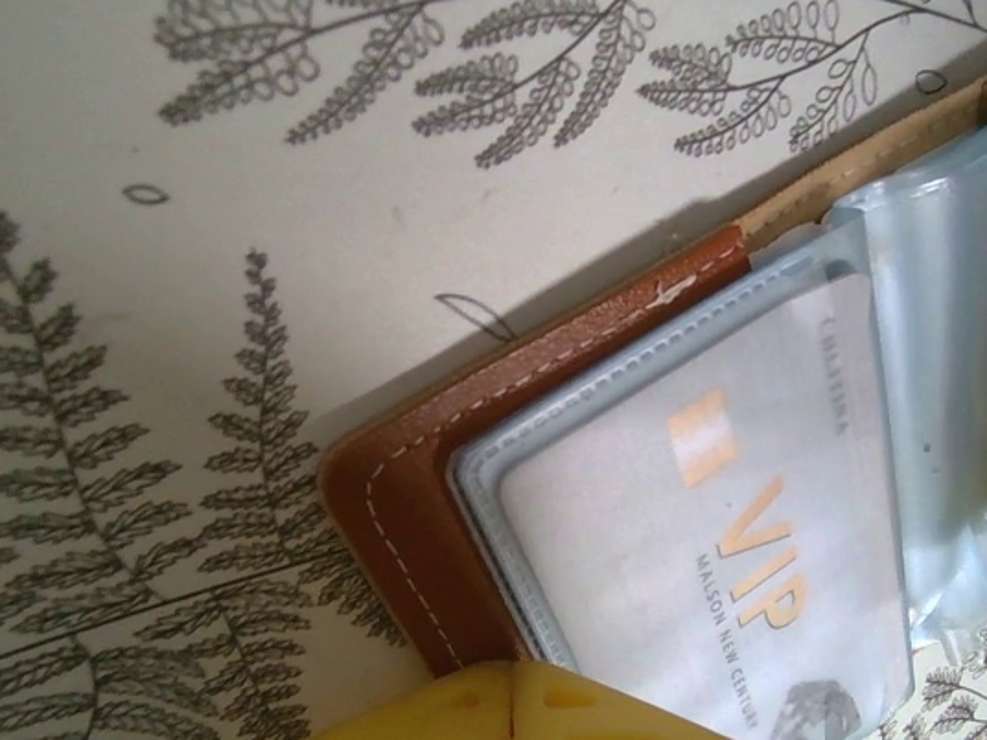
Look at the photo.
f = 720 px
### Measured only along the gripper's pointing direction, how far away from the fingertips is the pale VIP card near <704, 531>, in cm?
0.9 cm

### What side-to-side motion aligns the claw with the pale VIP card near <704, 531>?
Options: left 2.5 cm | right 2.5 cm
right 2.5 cm

